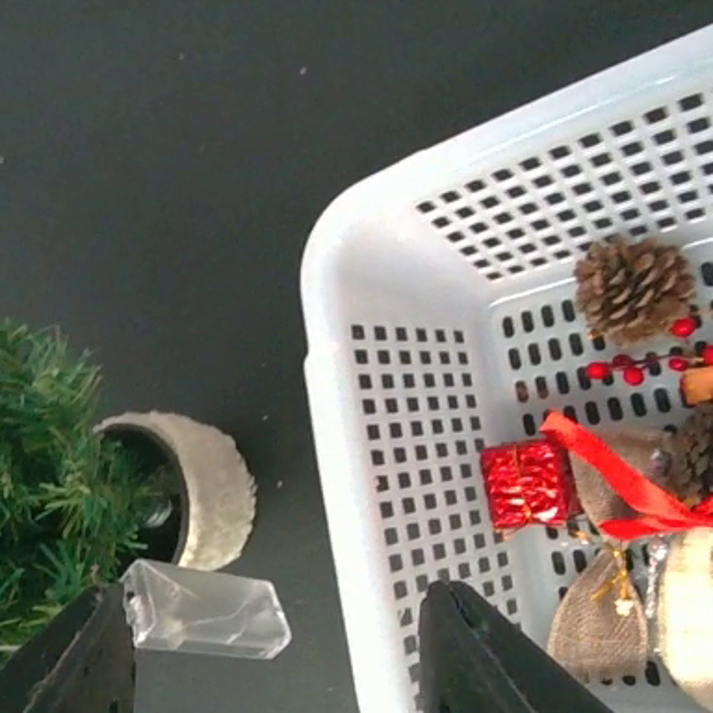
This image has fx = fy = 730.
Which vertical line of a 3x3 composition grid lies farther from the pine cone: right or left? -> Left
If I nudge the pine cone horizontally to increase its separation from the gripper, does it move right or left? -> Right
